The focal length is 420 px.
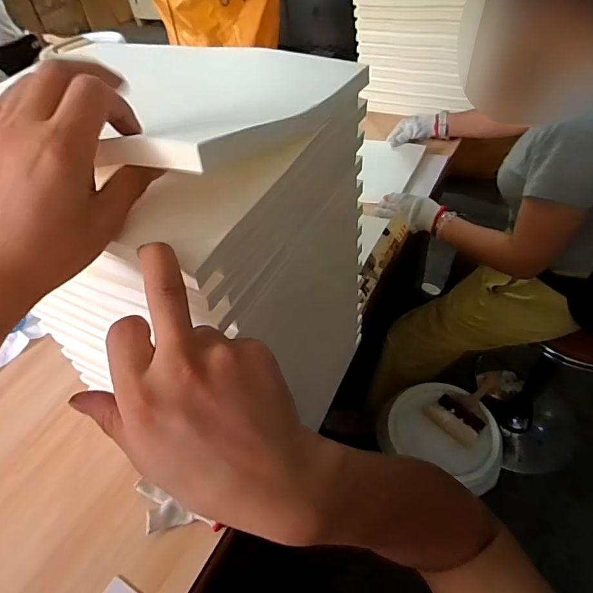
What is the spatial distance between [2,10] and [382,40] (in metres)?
2.082

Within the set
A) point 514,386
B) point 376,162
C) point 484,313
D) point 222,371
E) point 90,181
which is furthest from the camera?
point 514,386

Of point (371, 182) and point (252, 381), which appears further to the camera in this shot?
point (371, 182)

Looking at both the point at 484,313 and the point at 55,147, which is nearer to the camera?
the point at 55,147

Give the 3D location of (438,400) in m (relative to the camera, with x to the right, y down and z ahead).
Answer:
(0.338, 0.248, 1.010)

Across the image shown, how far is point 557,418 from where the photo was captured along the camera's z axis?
1348 millimetres

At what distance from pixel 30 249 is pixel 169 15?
8.200 feet

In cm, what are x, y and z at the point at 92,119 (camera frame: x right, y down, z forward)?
(-11.6, -10.0, 24.1)

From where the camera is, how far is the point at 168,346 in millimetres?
219

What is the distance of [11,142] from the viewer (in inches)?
8.96

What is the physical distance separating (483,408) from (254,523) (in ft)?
2.950

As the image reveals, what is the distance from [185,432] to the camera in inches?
8.11

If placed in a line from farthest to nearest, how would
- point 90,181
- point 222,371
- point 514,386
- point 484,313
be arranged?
1. point 514,386
2. point 484,313
3. point 90,181
4. point 222,371

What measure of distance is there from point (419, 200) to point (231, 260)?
70.5cm

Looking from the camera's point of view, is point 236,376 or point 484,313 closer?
point 236,376

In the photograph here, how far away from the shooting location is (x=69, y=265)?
255mm

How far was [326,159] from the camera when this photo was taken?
1.302 feet

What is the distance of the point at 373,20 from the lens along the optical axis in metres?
1.163

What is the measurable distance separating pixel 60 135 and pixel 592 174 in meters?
0.735

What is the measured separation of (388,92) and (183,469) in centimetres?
136.1

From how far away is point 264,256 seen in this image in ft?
1.123

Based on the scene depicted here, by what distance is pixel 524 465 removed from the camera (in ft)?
4.426

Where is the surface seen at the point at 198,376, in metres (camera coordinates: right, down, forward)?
(-0.049, 0.040, 0.212)
